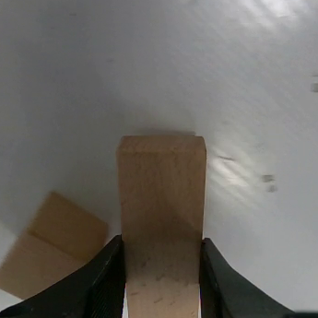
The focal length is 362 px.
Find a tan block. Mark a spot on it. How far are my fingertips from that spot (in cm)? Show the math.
Where the fingertips would meet: pixel (164, 245), depth ~ 14.9 cm
Tan block: pixel (161, 191), depth ~ 12.7 cm
Ahead = object depth - fingertip depth = 12.7 - 14.9 = -2.2 cm
Right of the fingertips ~ 0.0 cm
Down from the fingertips ~ -2.2 cm
Total distance = sqrt(ahead**2 + right**2 + down**2) = sqrt((-2.2)**2 + 0.0**2 + (-2.2)**2) = 3.1 cm
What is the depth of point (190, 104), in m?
0.130
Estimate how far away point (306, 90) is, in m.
0.131
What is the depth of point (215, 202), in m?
0.151
